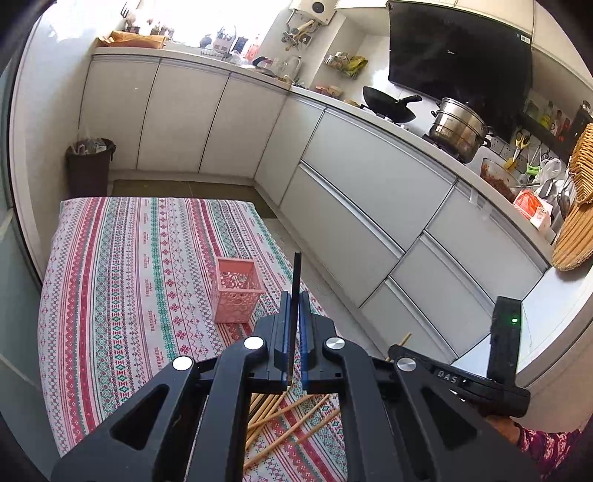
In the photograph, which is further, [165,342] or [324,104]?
[324,104]

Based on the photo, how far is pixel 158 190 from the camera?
43.76 inches

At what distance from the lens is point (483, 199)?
0.52 m

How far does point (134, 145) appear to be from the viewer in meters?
0.93

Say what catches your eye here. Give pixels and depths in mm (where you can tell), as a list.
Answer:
- black chopstick (295, 274)
- pink lattice basket (235, 290): 338 mm
- wok (389, 106): 918 mm
- dark waste bin (89, 167)

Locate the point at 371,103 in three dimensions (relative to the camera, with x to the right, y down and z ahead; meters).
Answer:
(0.403, -0.745, 1.014)

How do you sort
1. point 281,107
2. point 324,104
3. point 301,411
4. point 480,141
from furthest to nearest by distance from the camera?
point 281,107, point 324,104, point 480,141, point 301,411

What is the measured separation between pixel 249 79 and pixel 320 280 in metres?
1.17

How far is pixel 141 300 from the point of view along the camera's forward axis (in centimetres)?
33.5

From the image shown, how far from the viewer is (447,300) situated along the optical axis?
0.62m

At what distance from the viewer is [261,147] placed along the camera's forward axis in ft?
4.60

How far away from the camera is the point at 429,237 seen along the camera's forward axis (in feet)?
2.23

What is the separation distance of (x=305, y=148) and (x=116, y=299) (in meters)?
1.08

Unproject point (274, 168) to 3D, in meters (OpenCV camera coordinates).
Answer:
(-0.137, -0.455, 1.356)

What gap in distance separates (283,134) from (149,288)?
1.19m

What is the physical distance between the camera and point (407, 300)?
2.457 feet

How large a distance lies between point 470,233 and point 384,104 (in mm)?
767

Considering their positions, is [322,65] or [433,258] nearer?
[433,258]
